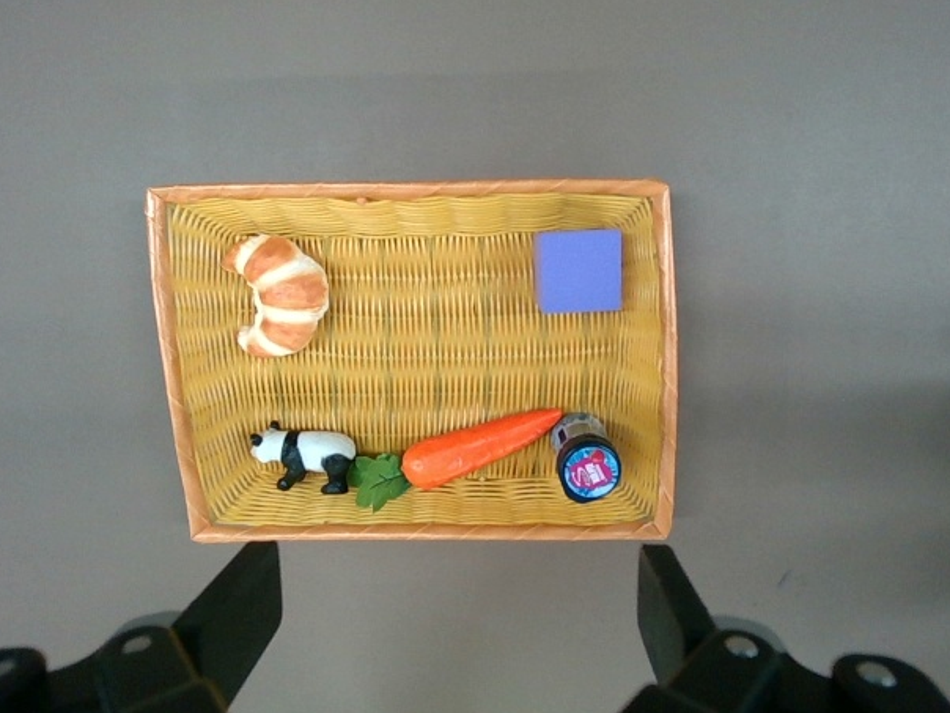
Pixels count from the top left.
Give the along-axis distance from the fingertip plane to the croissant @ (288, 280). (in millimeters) 317 millimeters.
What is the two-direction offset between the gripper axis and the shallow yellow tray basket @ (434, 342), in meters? Go 0.044 meters left and 0.036 meters up.
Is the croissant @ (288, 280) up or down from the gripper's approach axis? Move up.
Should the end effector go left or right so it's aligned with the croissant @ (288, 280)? I'd say left.
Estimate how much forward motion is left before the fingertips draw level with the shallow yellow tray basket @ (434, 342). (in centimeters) Still 37.0 centimeters.
